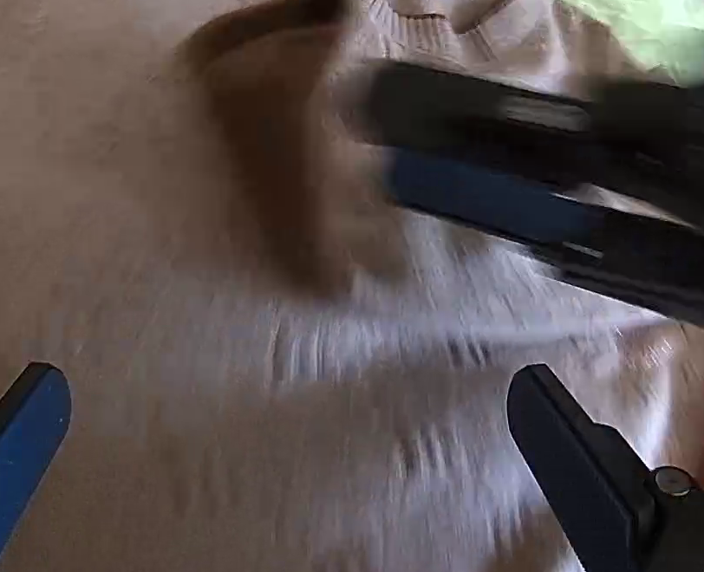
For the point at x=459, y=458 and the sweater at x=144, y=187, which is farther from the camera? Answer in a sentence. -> The point at x=459, y=458 is the more distant one.
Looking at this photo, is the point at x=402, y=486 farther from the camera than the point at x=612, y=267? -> Yes
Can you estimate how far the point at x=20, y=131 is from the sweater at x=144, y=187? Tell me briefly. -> approx 4.4 cm
